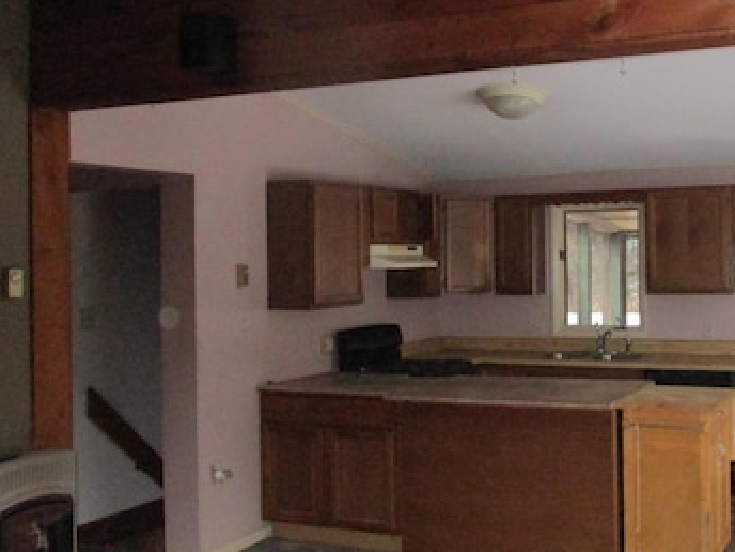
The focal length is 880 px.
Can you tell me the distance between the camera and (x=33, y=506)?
3.67 meters

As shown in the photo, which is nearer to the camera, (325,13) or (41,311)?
(325,13)

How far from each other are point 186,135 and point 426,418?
194 cm

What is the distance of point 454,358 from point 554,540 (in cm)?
232

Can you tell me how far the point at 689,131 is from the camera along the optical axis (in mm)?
5357

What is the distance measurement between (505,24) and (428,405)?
259 centimetres

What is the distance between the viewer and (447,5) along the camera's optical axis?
265 centimetres

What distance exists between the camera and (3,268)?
12.2 feet

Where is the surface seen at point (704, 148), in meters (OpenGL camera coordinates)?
(2.27, 0.86, -5.68)

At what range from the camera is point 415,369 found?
572cm

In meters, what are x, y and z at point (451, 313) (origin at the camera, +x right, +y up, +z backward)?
(0.69, -0.30, -7.14)

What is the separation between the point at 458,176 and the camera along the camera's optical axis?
692cm

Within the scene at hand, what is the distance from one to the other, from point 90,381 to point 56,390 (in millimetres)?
1967

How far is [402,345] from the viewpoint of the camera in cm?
656

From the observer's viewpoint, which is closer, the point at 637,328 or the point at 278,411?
the point at 278,411

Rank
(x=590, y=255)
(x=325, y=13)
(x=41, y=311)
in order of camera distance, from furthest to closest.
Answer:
(x=590, y=255) > (x=41, y=311) > (x=325, y=13)

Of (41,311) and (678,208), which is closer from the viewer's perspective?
(41,311)

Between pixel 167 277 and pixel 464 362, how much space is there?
6.87 ft

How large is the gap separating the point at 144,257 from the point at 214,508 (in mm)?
1766

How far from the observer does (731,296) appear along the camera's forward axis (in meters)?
6.07

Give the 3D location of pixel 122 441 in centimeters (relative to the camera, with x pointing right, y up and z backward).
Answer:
(-153, -105, -588)

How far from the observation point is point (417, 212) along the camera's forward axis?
6.21 metres

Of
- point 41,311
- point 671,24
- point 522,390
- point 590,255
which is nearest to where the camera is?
point 671,24
